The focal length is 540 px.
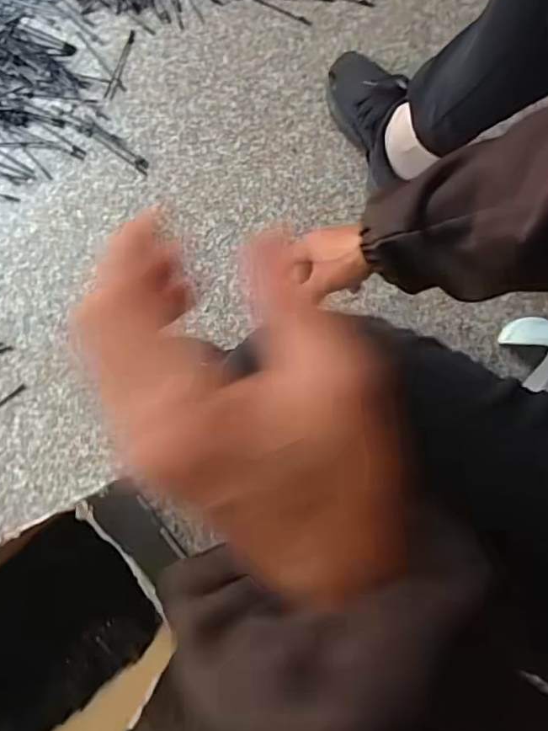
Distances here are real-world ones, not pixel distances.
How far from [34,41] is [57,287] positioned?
0.361 metres

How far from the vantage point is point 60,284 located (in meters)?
0.663

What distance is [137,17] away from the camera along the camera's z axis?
0.705 metres

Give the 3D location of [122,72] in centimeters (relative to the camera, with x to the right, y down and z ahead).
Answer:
(-21.4, -41.3, 69.0)

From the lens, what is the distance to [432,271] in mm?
434

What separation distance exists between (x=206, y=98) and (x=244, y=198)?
159mm

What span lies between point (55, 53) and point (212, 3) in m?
0.240

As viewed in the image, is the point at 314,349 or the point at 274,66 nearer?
the point at 314,349

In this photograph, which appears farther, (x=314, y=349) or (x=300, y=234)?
(x=300, y=234)

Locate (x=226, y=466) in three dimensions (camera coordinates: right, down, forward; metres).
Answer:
(-0.013, 0.025, 0.140)

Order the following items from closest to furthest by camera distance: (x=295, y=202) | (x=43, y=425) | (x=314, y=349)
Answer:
1. (x=314, y=349)
2. (x=43, y=425)
3. (x=295, y=202)

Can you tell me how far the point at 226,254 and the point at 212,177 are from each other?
11.1 cm

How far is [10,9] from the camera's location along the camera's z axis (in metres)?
0.673

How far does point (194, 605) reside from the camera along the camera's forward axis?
0.568 ft

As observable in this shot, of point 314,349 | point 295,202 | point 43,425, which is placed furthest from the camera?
point 295,202

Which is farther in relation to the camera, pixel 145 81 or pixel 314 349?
pixel 145 81

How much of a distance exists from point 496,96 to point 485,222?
7.45 inches

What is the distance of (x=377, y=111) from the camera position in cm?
62.7

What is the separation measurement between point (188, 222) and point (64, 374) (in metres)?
0.254

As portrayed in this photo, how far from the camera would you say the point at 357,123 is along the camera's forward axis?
0.659 m

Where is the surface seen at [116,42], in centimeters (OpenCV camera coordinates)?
(-22.7, -46.5, 69.9)

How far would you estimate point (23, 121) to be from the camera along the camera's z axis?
0.673 metres

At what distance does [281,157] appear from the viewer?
71.2 centimetres
